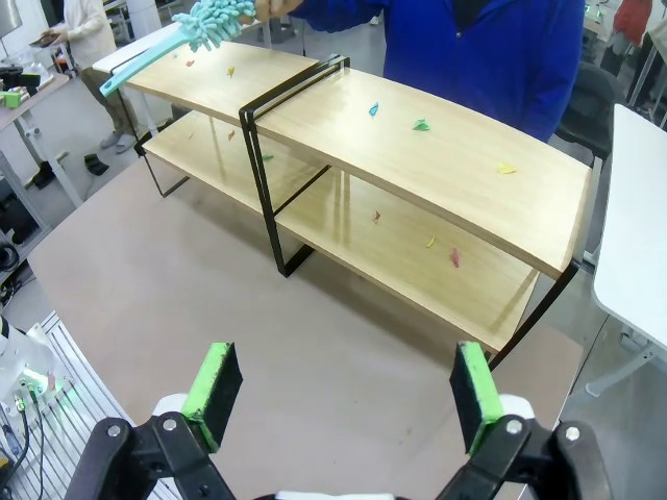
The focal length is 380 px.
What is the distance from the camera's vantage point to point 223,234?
0.79 m

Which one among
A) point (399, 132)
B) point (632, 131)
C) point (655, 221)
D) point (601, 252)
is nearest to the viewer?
point (399, 132)

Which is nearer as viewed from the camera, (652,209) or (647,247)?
(647,247)

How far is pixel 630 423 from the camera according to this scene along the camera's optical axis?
1072 millimetres

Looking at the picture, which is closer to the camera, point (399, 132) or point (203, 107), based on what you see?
point (399, 132)

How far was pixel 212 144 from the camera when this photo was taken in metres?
0.73

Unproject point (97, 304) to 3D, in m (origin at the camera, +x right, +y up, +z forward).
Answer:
(-0.504, -0.101, 0.689)

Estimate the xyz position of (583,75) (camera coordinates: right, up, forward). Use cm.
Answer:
(155.7, 113.7, 178.5)

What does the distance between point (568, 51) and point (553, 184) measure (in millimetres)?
372

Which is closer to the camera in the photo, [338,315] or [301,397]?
[301,397]

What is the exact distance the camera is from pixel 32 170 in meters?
2.17

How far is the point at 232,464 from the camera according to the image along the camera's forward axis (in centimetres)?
51.4

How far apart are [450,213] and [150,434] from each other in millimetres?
323

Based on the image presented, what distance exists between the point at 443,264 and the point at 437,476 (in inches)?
12.93

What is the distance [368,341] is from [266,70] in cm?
48.5

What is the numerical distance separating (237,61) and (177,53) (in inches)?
6.67

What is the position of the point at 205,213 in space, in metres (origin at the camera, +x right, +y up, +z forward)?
(-0.296, 0.103, 0.832)

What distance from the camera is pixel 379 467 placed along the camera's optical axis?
509mm

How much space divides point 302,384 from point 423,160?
15.88 inches

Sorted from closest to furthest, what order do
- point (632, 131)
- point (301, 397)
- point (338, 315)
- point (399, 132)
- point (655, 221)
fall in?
point (399, 132) < point (301, 397) < point (338, 315) < point (655, 221) < point (632, 131)

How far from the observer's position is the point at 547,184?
37.6 cm

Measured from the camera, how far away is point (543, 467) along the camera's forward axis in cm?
7.9

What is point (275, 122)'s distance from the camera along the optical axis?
44.6 centimetres
